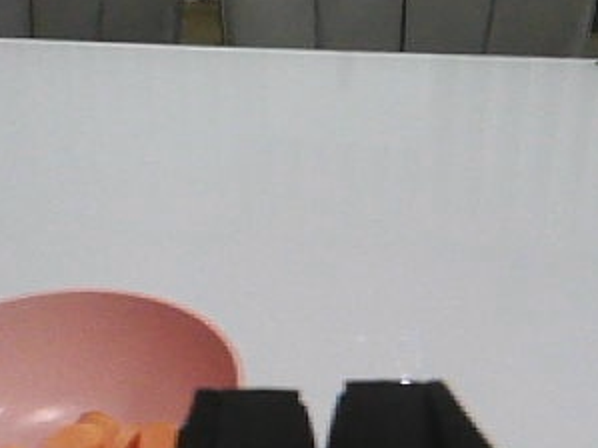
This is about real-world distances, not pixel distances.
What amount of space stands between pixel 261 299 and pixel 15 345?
149 millimetres

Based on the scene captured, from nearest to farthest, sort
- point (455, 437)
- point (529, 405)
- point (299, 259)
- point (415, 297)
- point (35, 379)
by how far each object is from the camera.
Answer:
point (455, 437) → point (35, 379) → point (529, 405) → point (415, 297) → point (299, 259)

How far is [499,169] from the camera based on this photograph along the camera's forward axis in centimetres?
66.1

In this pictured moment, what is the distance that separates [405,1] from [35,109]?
2.281ft

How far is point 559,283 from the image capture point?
0.525 m

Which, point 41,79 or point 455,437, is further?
point 41,79

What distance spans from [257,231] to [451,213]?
12.0 cm

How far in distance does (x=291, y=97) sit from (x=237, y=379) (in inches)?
18.45

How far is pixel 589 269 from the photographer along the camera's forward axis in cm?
53.9

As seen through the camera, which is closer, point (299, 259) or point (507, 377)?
point (507, 377)

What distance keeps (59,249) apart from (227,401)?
46.5cm

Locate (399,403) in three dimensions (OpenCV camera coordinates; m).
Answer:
(0.011, 0.019, 0.108)

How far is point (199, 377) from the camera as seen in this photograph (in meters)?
0.382

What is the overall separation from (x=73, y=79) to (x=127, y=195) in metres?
0.240

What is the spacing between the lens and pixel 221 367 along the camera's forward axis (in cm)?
36.7

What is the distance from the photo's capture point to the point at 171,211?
0.600 m

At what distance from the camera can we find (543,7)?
3.974 feet

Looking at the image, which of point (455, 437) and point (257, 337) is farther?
point (257, 337)

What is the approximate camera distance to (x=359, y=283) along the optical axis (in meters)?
0.523

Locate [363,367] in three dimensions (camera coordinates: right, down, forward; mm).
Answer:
(29, 66, 454)

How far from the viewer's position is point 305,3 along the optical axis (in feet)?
4.237

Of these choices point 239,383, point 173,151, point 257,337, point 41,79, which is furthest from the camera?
point 41,79

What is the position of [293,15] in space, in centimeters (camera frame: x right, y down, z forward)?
(-0.8, -27.4, 127.9)
